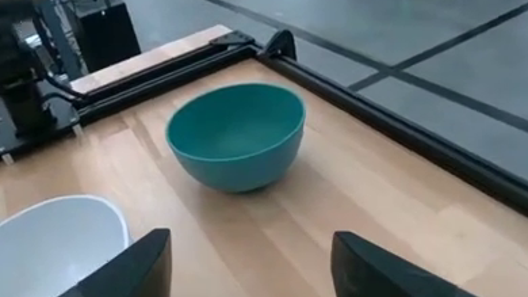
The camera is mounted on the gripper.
distance camera the dark teal bowl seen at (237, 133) 53.8 cm
